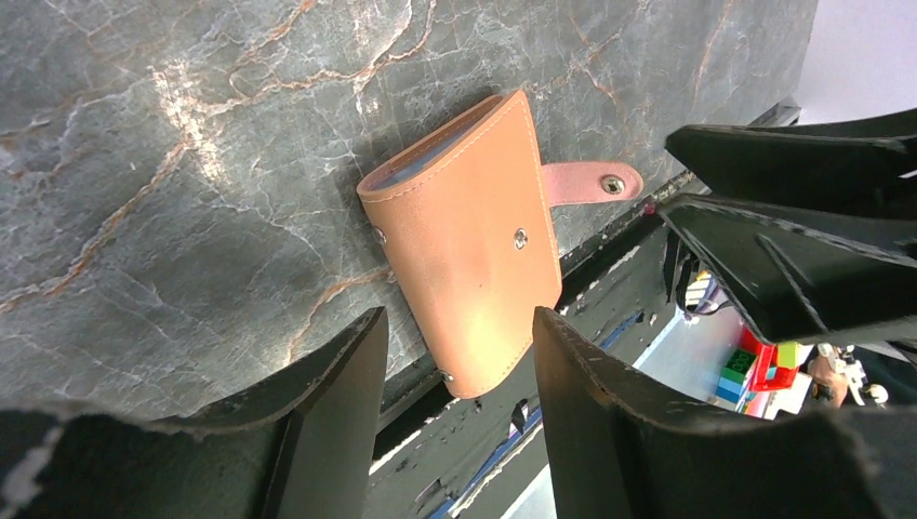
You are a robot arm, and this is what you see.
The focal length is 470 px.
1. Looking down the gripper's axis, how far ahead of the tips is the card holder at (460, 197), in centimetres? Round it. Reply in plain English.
Along the tool axis, the card holder at (460, 197) sits beyond the tool tip by 3 centimetres.
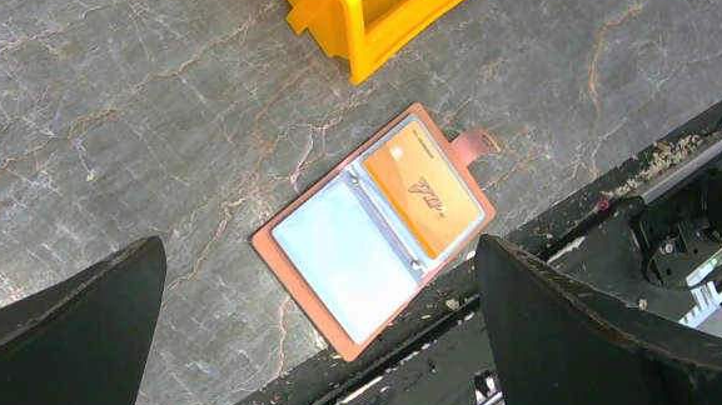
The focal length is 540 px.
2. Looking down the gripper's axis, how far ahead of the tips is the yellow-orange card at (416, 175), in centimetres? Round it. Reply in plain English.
Along the tool axis, the yellow-orange card at (416, 175) sits beyond the tool tip by 17 centimetres.
